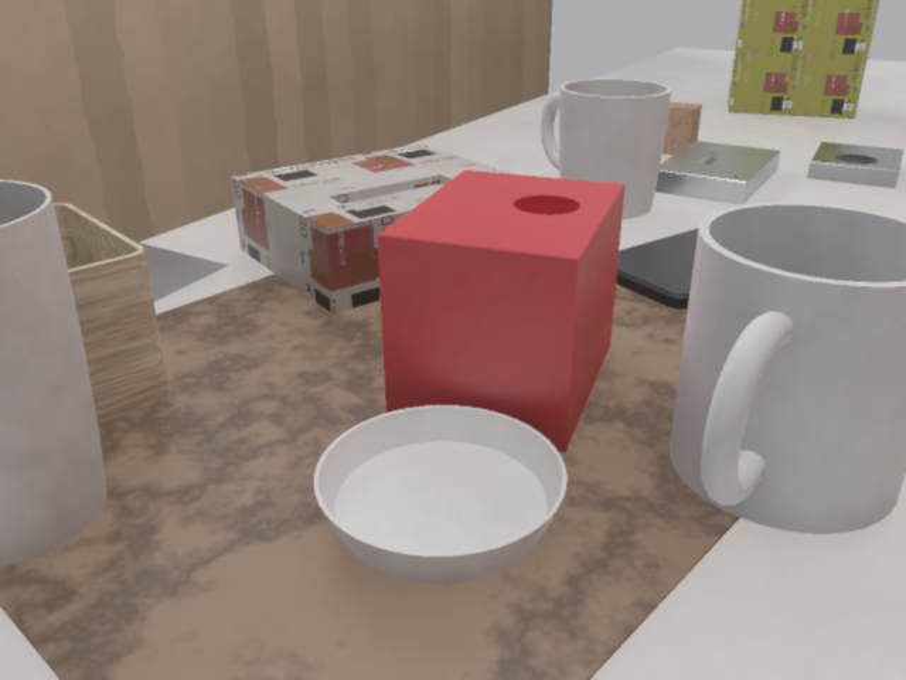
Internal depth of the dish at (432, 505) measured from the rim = 1.2 cm
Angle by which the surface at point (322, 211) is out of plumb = 90°
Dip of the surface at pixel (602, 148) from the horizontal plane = 87°
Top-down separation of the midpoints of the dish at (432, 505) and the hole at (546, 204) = 9.9 cm
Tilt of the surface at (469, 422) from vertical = 20°
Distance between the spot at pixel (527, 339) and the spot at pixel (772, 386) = 8.2 cm
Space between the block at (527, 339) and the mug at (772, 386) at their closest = 3.5 cm
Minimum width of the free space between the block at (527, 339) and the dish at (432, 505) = 0.6 cm
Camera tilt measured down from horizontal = 27°
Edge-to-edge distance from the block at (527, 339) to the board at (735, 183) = 25.2 cm
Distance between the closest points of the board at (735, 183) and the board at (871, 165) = 2.3 cm
